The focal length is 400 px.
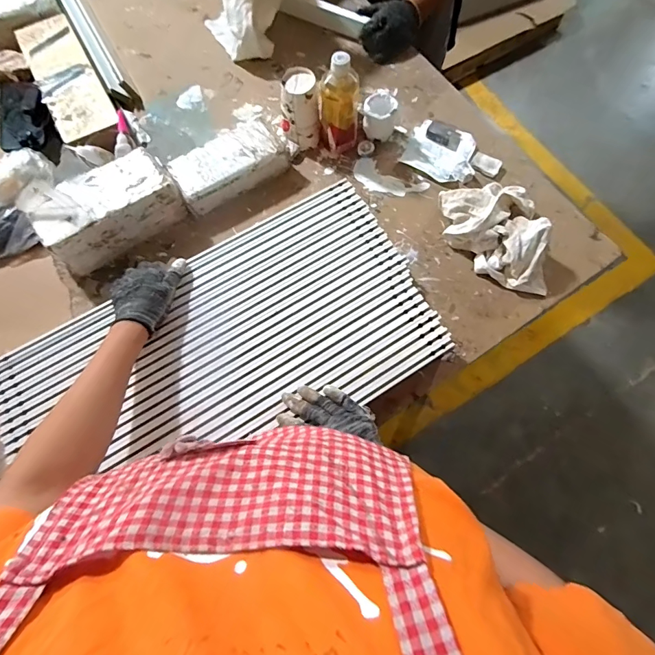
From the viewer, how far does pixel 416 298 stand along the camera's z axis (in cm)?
65.4

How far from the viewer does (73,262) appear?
2.199ft

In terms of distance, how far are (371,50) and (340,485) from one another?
3.051 ft

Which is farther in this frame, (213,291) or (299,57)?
(299,57)

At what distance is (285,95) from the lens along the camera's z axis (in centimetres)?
72.0

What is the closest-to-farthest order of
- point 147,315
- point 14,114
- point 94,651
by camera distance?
point 94,651, point 147,315, point 14,114

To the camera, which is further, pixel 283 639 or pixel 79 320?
pixel 79 320

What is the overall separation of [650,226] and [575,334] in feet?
3.25

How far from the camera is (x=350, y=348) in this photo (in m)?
0.63

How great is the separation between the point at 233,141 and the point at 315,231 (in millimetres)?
248

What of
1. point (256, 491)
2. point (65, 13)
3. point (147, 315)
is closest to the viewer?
point (256, 491)

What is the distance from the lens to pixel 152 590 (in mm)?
198

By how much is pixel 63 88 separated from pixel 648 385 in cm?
215.9

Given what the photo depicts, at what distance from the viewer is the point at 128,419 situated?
58.2 cm

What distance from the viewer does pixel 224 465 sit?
0.27 meters

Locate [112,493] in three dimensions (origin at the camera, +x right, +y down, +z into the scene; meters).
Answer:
(-0.141, 0.108, 0.263)

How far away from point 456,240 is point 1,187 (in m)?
0.83

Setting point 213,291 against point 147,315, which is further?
point 213,291

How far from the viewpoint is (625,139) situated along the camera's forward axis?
1959 mm

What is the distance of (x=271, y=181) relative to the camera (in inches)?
31.22

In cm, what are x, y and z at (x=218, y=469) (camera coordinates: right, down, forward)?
(-7.1, 9.3, 26.5)

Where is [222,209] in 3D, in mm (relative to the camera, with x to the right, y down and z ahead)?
(-202, -227, 759)

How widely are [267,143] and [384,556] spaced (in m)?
0.73
